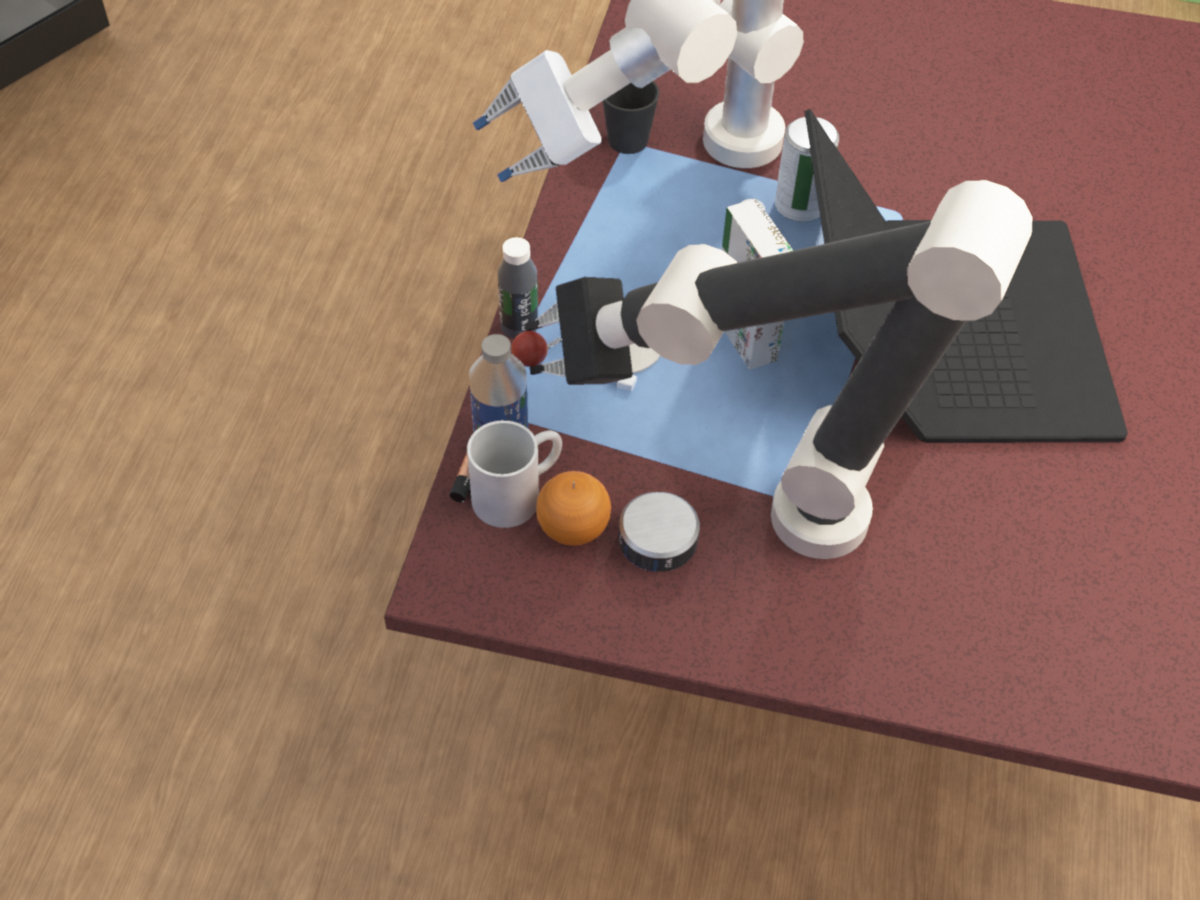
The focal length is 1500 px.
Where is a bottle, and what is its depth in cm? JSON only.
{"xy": [498, 385], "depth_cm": 157.7}
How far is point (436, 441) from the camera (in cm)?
245.3
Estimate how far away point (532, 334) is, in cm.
162.5
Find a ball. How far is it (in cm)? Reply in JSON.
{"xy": [530, 348], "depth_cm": 161.8}
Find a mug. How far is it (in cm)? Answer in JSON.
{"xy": [507, 456], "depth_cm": 163.0}
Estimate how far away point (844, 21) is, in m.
2.16
